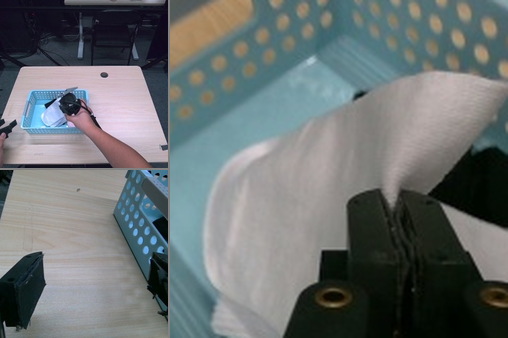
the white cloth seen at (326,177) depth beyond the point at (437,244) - 4 inches
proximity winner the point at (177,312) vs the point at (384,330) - The point at (384,330)
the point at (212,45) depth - 10 inches
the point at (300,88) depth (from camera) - 11 inches
